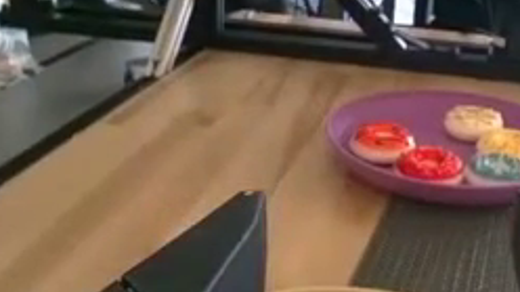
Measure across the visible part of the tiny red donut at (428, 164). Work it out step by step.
Actual size ≈ 4.5 cm
Edges: (399, 160), (462, 166)
Size in the image = √((462 − 399)² + (166 − 160)²) = 63 px
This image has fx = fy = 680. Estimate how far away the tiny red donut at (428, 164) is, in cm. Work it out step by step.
Distance = focal length × actual size / size in the image = 680 × 4.5 / 63 = 48.6 cm
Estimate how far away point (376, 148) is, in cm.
51.4
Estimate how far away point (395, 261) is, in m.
0.407
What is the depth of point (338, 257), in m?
0.410
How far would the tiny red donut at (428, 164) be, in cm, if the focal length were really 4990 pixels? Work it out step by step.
Distance = focal length × actual size / size in the image = 4990 × 4.5 / 63 = 356.4 cm
